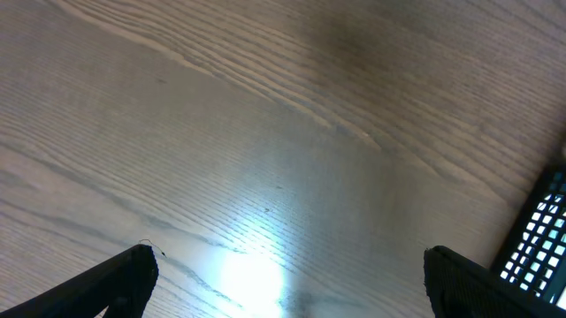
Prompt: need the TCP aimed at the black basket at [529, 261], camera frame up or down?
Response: down

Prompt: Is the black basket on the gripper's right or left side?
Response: right

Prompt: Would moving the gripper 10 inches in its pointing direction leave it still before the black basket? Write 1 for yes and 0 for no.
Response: 0

